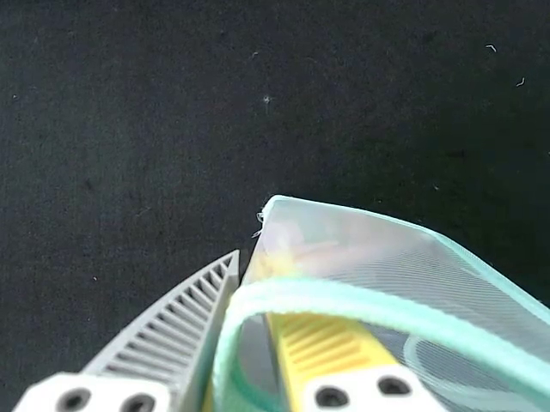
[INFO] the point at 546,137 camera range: 10 inches
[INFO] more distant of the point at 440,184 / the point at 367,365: the point at 440,184
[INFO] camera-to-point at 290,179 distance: 10 inches
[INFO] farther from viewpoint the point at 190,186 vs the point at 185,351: the point at 190,186
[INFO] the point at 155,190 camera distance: 10 inches
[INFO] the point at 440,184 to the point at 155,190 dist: 7 inches
